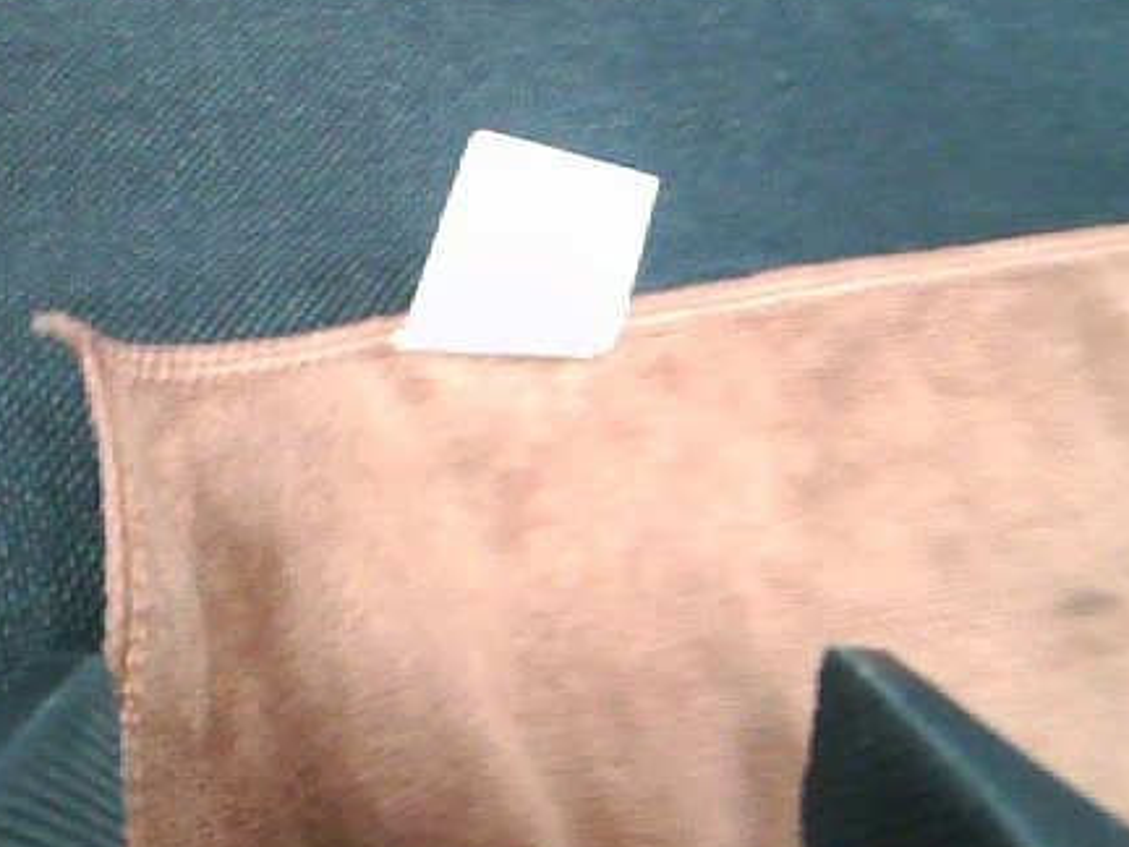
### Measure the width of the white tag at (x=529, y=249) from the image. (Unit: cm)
~3.2 cm

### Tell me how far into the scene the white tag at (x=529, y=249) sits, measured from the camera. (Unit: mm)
~202 mm

